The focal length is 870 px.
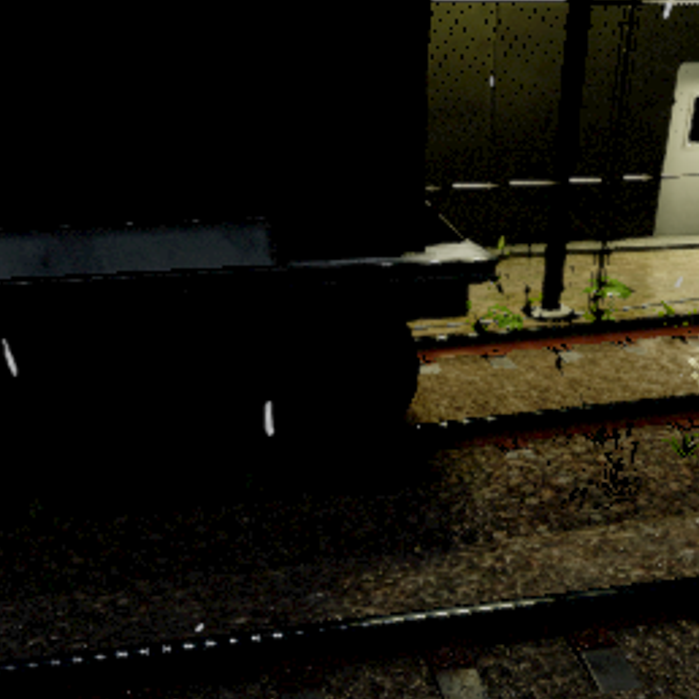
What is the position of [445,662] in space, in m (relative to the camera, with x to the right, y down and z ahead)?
(0.45, 1.45, 3.80)

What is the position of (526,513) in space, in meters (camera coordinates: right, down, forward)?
(1.17, 1.08, 5.53)

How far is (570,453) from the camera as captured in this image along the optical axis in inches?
245

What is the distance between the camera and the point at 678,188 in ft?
47.9

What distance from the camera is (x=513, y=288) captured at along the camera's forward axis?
39.1 feet

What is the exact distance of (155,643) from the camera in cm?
374

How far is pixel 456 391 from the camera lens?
7552 mm

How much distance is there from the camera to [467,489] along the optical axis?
5.79 m

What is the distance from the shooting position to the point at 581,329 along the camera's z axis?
8.72m

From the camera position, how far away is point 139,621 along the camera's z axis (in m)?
4.33

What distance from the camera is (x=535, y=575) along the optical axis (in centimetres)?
470

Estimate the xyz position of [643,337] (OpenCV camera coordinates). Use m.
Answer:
(2.96, -0.05, 8.88)
